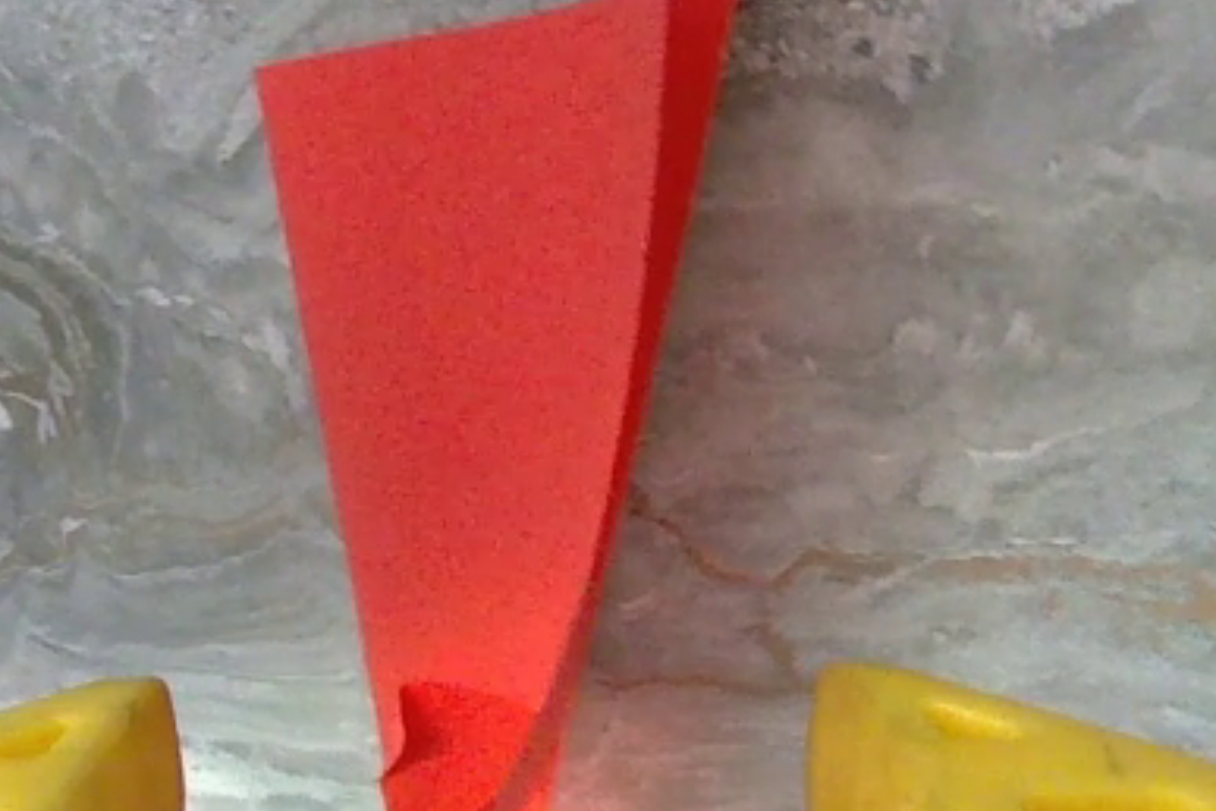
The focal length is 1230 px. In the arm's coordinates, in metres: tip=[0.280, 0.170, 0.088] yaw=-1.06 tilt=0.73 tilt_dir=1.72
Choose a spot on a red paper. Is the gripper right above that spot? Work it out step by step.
Red paper: pixel (488, 180)
Where the gripper would land: (877, 461)
Error right in the image ≈ -0.056 m
Error up in the image ≈ 0.030 m
Image right, in the arm's axes = (cos(yaw), sin(yaw)) = (cos(-1.06), sin(-1.06)) = (0.489, -0.872)
Image up, in the arm's axes = (-sin(yaw), cos(yaw)) = (0.872, 0.489)
Move = error right × image right + error up × image up = -0.056 × (0.489, -0.872) + 0.030 × (0.872, 0.489) = (-0.001, 0.064) m
New position = tip + move = (0.280, 0.170) + (-0.001, 0.064) = (0.279, 0.234) m
Length of the move = √((-0.001)² + 0.064²) = 0.064 m
Lined up (within 0.02 m)? 0.064 ≥ 0.02, so no
